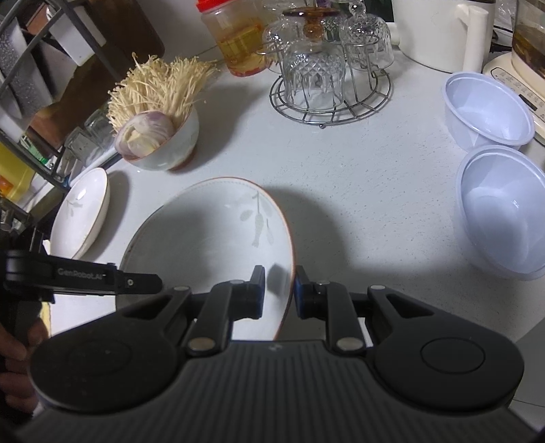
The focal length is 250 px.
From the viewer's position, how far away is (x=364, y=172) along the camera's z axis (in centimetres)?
24.1

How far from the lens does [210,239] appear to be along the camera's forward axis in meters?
0.214

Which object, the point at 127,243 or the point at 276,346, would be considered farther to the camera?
the point at 127,243

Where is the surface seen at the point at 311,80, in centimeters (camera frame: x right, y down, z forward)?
(3.6, -13.0, 23.1)

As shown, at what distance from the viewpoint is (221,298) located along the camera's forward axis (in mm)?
81

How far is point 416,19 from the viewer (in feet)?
0.769

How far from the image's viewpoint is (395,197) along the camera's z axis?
0.219 meters

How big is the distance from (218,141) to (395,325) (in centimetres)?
32.2

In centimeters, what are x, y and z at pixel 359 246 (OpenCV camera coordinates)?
(7.2, 3.3, 20.8)

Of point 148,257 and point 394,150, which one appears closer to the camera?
point 148,257

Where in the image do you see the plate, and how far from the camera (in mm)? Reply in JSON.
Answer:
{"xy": [211, 238], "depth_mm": 214}

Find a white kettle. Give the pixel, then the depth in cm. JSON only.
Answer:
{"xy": [439, 30], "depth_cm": 22.0}

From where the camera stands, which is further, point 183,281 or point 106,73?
point 106,73

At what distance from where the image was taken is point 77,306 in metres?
0.275

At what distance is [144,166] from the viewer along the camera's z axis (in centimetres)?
28.1

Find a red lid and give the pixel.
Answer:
(211, 4)

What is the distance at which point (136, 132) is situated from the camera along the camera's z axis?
25.1cm

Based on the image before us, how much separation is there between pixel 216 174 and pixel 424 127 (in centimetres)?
25.7

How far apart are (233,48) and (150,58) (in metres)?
0.142

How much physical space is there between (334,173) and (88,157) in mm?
523
